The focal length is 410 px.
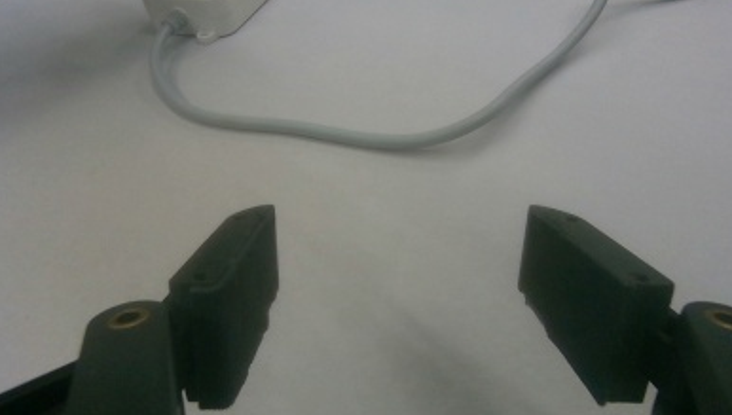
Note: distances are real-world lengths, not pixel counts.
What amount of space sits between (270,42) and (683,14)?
28.3cm

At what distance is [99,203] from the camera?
0.659 feet

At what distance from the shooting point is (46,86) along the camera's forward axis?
275mm

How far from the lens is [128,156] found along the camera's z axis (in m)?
0.222

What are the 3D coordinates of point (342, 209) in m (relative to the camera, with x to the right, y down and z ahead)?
(-0.011, 0.001, 0.188)

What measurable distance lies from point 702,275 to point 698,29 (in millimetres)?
198

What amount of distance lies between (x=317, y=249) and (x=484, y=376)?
8.0 centimetres

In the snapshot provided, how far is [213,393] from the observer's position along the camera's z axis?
0.229 feet

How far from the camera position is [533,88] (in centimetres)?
23.5

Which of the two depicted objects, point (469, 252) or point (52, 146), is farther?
point (52, 146)

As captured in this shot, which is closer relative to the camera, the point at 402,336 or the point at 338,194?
the point at 402,336

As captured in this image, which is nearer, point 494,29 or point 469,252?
point 469,252

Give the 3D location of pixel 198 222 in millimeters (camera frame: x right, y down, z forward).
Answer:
(-77, 7, 189)

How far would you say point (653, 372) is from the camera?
6.9 centimetres

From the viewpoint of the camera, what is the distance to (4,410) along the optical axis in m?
0.057

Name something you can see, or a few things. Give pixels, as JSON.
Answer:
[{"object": "grey cable", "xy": [389, 141]}]

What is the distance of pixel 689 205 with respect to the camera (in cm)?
17.7

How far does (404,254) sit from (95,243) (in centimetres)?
13.9
